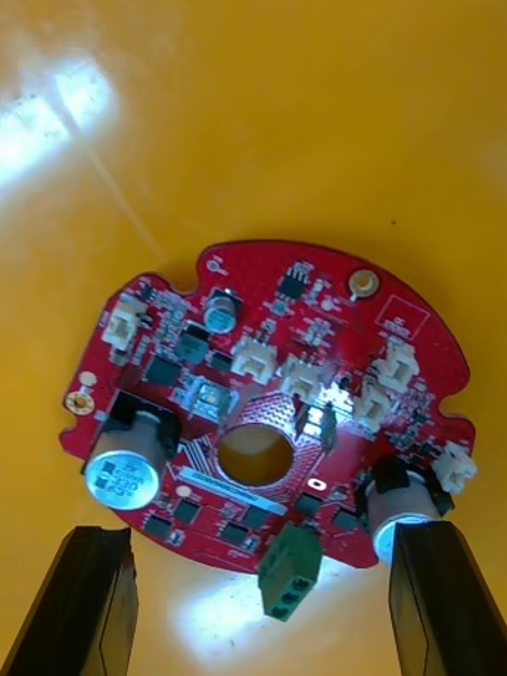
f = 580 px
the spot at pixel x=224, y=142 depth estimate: 0.123 m
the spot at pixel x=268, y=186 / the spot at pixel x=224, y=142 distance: 0.014 m
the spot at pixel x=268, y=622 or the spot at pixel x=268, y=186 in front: the spot at pixel x=268, y=186
